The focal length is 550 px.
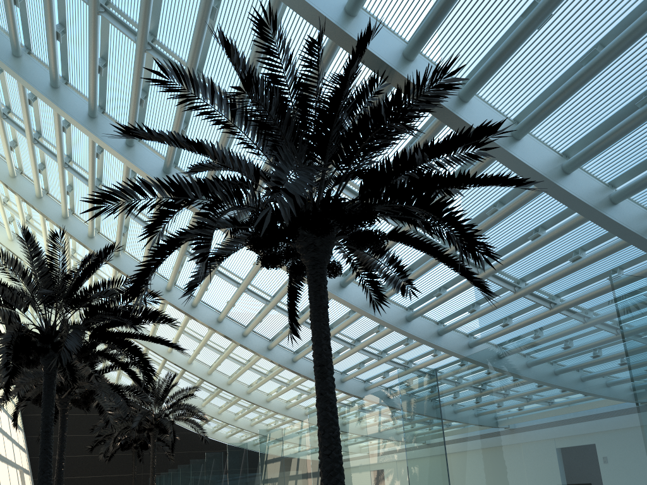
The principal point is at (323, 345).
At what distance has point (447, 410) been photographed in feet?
20.1

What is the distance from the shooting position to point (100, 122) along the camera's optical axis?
39.6 ft

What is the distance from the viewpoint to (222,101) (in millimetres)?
6017

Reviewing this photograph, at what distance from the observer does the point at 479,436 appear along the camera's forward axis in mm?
5615

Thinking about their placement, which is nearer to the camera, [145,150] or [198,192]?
[198,192]

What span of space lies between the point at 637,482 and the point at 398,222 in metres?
7.64

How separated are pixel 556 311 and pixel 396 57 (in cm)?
661

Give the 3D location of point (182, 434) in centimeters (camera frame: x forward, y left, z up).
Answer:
(3521, 899, -570)

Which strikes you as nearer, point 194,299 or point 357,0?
point 357,0

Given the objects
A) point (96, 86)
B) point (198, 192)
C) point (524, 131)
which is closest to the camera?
point (198, 192)

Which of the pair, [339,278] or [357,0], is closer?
[357,0]

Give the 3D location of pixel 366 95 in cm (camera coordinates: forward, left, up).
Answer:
(741, -58, 336)

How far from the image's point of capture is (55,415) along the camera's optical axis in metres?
17.1

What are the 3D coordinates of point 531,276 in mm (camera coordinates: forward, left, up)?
(11389, -4304, 1421)

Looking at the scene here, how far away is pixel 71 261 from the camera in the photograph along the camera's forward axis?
20.4 meters

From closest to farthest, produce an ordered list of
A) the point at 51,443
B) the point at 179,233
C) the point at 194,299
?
the point at 179,233
the point at 51,443
the point at 194,299

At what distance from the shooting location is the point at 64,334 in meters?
9.12

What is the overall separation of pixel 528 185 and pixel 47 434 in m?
9.18

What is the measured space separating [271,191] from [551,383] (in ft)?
9.62

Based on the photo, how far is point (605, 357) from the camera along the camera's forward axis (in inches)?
168

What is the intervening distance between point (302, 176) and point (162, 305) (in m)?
15.1

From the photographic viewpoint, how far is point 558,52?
2624 centimetres

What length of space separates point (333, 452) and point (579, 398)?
2686mm
